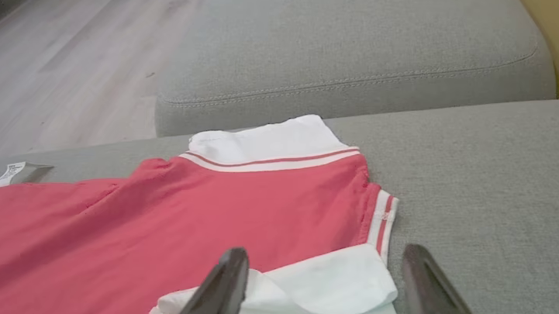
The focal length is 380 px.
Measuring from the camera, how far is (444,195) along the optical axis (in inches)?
10.47

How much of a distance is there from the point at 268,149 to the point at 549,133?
240 millimetres

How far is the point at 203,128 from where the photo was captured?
553 millimetres

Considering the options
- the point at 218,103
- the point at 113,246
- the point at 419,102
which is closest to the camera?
the point at 113,246

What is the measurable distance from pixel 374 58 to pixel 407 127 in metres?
0.18

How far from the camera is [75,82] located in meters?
1.55

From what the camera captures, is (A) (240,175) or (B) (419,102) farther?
(B) (419,102)

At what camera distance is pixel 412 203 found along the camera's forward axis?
10.46 inches

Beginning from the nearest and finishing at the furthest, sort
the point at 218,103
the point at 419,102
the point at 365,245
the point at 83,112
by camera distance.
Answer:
1. the point at 365,245
2. the point at 419,102
3. the point at 218,103
4. the point at 83,112

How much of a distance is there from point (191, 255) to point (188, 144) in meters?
0.17

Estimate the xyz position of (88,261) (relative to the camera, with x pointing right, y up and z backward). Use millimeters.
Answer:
(-141, -78, -287)

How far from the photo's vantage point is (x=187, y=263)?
262 mm

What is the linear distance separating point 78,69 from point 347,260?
169.1 centimetres

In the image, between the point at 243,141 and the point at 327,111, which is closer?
the point at 243,141

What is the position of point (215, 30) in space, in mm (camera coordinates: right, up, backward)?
(-96, 191, -642)

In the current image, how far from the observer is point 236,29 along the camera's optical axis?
62.1 cm

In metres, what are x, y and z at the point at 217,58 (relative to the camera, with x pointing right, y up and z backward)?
(-0.085, 0.135, -0.579)

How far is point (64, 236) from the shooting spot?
30.8 centimetres

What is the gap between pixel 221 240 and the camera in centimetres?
27.1

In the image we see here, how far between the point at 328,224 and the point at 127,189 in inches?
6.62

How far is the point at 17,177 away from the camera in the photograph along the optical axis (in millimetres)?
409

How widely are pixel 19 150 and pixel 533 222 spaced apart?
4.652 feet

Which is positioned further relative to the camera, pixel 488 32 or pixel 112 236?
pixel 488 32
